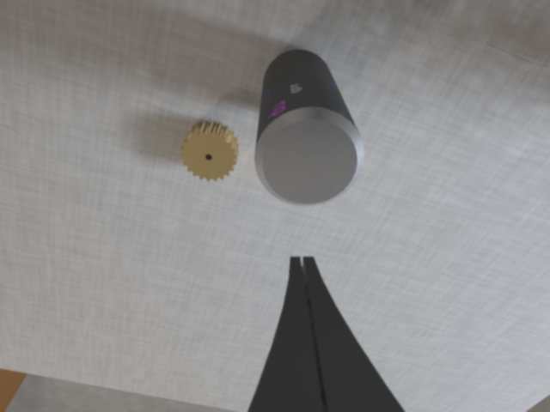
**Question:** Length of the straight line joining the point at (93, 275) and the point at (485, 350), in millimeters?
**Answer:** About 486 millimeters.

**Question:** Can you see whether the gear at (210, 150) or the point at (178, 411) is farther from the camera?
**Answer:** The point at (178, 411).

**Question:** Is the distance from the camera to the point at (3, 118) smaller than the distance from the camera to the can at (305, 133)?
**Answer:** No.

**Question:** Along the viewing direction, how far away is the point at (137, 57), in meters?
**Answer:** About 0.276 meters.

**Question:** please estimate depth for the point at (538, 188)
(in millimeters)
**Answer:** About 337 millimeters.

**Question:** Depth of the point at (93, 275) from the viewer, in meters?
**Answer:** About 0.402 meters.

